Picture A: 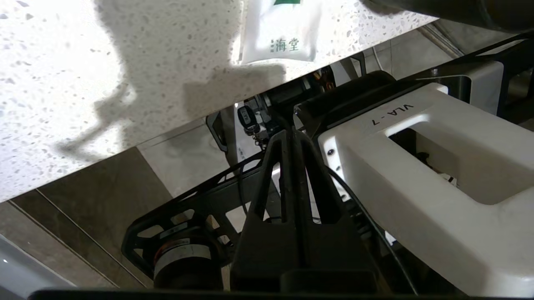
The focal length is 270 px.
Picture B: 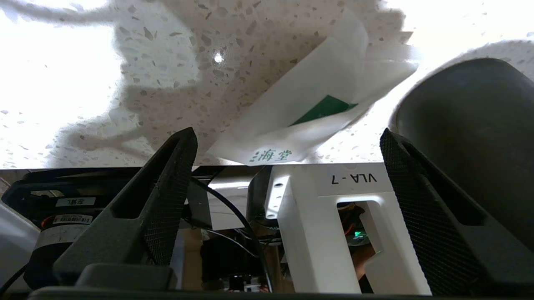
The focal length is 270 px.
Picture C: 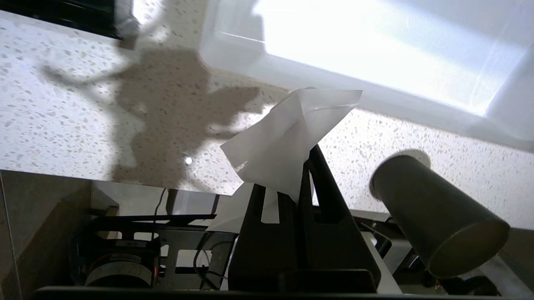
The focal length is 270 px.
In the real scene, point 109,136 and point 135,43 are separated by 3in, point to point.
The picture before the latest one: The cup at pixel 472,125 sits 4in from the camera.
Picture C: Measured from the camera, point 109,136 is 9in away.
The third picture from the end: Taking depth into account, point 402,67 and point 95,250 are 57in apart.
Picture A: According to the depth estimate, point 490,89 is 16in from the camera.
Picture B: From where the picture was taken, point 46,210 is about 12in away.
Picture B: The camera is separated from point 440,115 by 5in.
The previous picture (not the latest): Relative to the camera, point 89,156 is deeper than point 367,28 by 2in.
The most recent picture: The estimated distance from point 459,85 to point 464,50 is 2in.
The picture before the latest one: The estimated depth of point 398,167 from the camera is 5in.
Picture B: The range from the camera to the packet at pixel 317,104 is 4in.
